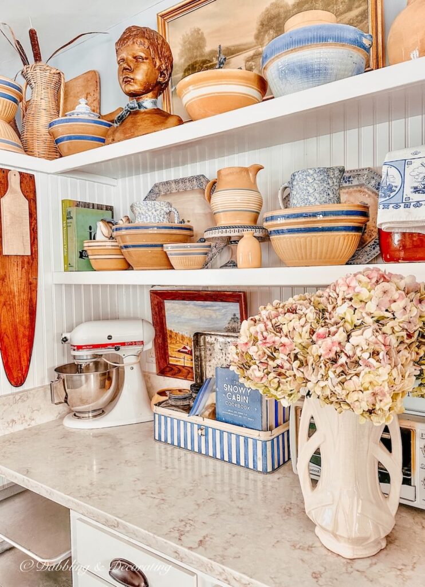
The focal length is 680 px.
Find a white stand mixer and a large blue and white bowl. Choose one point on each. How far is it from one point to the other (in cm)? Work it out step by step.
White stand mixer: at (133, 378), depth ~ 208.8 cm
Large blue and white bowl: at (314, 57), depth ~ 149.4 cm
Offset across the image ~ 91.3 cm
Depth offset = 208.8 - 149.4 = 59.4 cm
Total distance = sqrt(offset across the image**2 + depth offset**2) = sqrt(91.3**2 + 59.4**2) = 108.9 cm
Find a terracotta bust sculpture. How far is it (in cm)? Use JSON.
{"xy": [142, 82], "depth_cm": 189.6}
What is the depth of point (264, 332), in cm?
133.5
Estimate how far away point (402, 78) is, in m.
1.405
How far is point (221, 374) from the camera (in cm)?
175.9
